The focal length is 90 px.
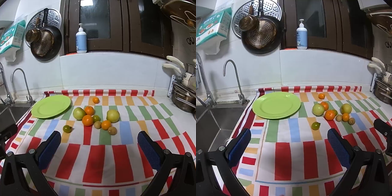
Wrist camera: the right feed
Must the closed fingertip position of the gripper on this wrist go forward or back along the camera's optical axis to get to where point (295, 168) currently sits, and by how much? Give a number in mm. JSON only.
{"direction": "forward", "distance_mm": 49}

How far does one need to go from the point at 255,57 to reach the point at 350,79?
0.62m

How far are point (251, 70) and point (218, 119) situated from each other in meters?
0.41

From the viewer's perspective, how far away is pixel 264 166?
177mm

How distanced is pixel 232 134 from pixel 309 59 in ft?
1.68

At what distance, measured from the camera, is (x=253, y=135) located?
26.7 centimetres

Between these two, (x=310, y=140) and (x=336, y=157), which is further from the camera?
(x=310, y=140)

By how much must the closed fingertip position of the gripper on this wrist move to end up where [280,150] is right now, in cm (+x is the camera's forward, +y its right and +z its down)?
(9.8, -2.8, 10.3)

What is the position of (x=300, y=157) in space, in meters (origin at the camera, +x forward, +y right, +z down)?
(0.208, 0.018, 0.155)

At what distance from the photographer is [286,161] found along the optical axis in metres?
0.20

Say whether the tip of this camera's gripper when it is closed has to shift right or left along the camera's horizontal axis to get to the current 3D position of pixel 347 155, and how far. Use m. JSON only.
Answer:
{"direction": "right", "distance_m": 0.053}

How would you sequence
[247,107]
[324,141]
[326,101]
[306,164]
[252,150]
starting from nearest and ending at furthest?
[306,164] → [252,150] → [324,141] → [247,107] → [326,101]

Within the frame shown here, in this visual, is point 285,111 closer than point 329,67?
Yes

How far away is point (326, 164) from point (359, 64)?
639mm

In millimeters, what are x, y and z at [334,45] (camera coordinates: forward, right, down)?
(504, 273, -349)

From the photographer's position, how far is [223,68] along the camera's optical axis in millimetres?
446

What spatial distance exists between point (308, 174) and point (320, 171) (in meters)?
0.03

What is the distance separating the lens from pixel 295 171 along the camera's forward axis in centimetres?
17.1

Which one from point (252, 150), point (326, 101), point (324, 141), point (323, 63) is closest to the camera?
point (252, 150)

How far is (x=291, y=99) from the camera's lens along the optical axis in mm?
452

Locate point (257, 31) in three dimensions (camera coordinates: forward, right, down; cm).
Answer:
(34.4, -17.4, -32.8)

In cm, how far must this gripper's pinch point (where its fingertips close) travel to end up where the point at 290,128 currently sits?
18.3

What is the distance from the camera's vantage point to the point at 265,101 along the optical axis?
0.45m

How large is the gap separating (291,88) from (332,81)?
270 millimetres

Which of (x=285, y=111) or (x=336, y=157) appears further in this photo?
(x=285, y=111)

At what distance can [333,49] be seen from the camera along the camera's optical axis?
51.5cm

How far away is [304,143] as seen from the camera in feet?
0.81
